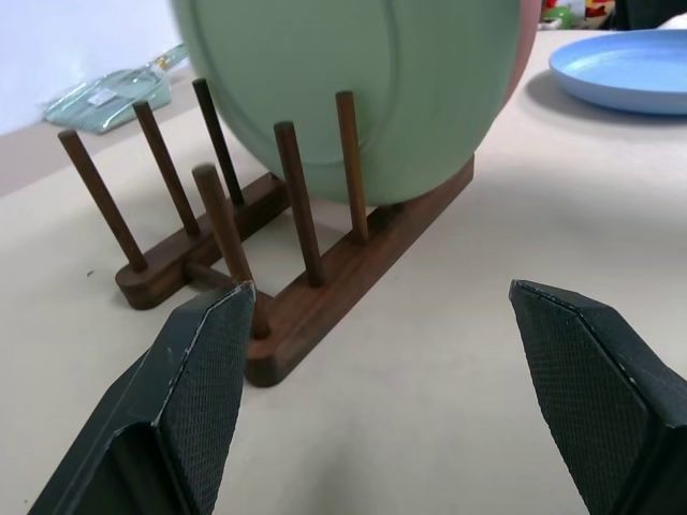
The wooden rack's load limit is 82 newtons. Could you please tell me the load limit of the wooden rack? 82 newtons
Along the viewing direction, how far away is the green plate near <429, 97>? 7.1 inches
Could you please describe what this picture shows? A gripper's two dark jaws are open above a pale tabletop, facing a wooden rack that holds plates, with another plate lying flat farther back.
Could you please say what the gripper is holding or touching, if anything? The gripper's jaws are open and it isn't holding anything.
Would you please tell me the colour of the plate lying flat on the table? The plate lying flat on the table is light blue.
